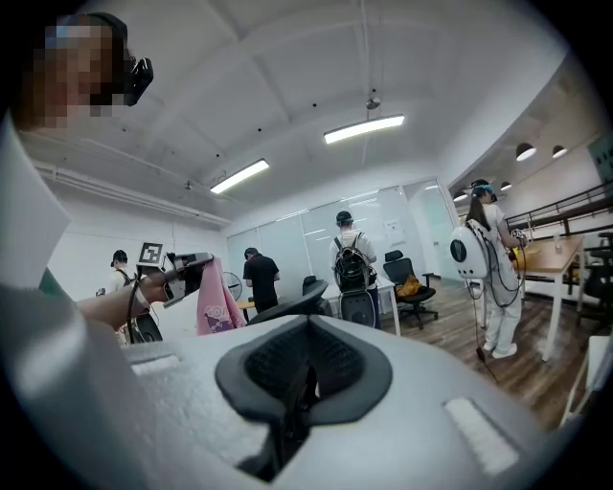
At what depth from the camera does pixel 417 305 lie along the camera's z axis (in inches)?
72.58

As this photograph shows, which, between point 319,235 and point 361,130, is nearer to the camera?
point 361,130

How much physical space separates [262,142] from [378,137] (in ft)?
8.665

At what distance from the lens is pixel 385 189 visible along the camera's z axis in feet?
9.068

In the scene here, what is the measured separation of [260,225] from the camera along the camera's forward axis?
3.542 meters

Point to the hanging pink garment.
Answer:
[213, 307]

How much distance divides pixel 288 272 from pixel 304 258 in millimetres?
468

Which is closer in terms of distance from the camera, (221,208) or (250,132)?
(250,132)

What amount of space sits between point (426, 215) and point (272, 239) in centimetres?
351.9

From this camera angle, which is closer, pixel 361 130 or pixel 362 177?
pixel 361 130

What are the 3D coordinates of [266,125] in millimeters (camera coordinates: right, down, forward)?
(-784, -2273, 2248)

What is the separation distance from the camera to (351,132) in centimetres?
177.0

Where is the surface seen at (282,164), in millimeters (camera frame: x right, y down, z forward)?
(-640, -2004, 3292)

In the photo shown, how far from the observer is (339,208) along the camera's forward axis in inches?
118.40

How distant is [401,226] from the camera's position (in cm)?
261.0

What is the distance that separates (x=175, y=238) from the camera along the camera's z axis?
104.88 inches

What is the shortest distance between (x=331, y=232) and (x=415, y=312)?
2.117m

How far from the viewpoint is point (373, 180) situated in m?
2.857
